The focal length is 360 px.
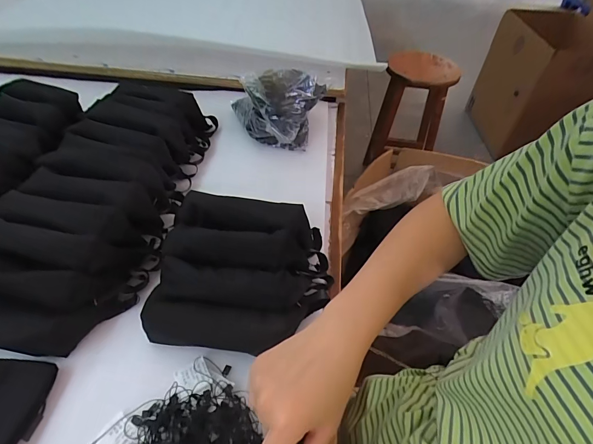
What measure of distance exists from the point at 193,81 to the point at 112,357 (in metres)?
0.619

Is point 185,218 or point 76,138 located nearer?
point 185,218

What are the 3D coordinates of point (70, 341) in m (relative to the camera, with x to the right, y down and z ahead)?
(-0.260, 0.138, 0.410)

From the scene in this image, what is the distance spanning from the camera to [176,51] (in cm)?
80.5

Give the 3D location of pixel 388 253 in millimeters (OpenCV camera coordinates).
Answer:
(90, 31, 350)

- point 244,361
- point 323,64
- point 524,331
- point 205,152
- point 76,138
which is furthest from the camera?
point 323,64

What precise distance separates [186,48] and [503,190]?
2.431 ft

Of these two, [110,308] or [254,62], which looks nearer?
[110,308]

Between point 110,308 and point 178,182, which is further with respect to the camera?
point 178,182

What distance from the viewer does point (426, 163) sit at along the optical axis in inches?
38.46

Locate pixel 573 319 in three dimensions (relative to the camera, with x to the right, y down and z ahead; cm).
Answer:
(16.2, 5.7, 20.8)

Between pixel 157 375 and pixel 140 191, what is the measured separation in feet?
0.828

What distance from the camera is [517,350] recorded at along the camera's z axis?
238 mm

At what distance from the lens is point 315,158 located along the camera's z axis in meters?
0.684

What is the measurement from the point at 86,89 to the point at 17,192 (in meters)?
0.418

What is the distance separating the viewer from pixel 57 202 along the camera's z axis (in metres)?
0.457

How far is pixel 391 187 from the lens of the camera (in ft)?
2.955

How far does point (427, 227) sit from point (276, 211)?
19.1cm

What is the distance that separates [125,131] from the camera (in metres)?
0.564

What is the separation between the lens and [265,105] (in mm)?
629

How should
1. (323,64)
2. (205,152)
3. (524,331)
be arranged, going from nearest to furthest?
(524,331) < (205,152) < (323,64)

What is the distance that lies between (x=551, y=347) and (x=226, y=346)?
0.295 meters

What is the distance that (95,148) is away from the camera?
1.718ft
